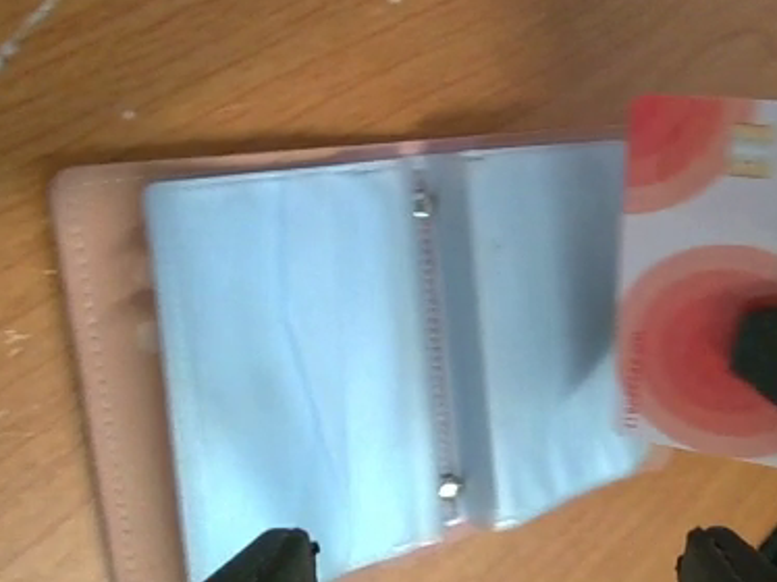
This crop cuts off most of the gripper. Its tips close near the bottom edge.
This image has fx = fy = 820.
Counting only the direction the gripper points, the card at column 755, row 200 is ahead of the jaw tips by 0.093 m.
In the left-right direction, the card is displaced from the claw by 0.055 m to the right.
